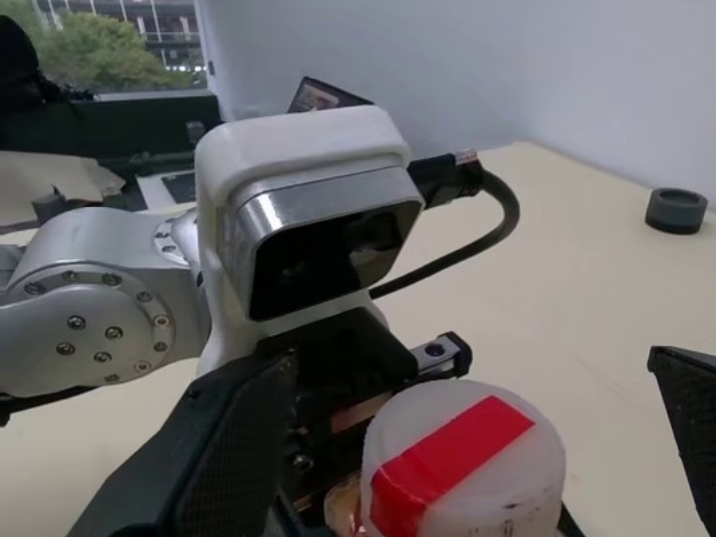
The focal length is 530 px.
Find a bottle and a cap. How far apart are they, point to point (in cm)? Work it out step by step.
Bottle: pixel (446, 520), depth ≈ 9.3 cm
Cap: pixel (461, 484), depth ≈ 9.7 cm
Difference across the image ≈ 0.6 cm
Depth difference = 9.7 - 9.3 = 0.4 cm
Straight-line distance = sqrt(difference across the image^2 + depth difference^2) = sqrt(0.6^2 + 0.4^2) = 0.7 cm
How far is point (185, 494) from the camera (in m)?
0.06
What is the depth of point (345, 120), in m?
0.12
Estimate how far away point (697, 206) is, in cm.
60.7
